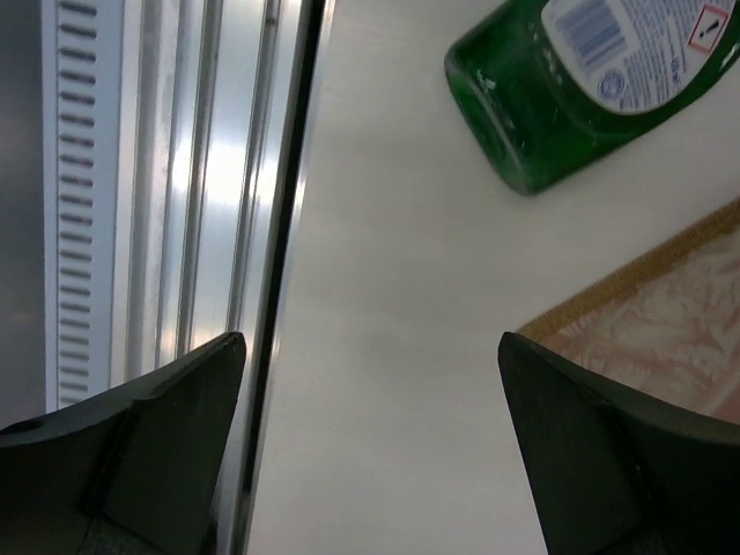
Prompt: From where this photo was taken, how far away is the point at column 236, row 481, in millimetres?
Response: 319 millimeters

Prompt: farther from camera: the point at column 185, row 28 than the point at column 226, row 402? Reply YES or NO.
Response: YES

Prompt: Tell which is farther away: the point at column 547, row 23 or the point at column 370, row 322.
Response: the point at column 370, row 322

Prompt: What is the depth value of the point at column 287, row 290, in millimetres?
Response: 278 millimeters

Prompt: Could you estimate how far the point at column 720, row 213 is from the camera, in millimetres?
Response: 264 millimeters

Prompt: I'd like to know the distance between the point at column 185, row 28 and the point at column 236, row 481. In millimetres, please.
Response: 287 millimeters

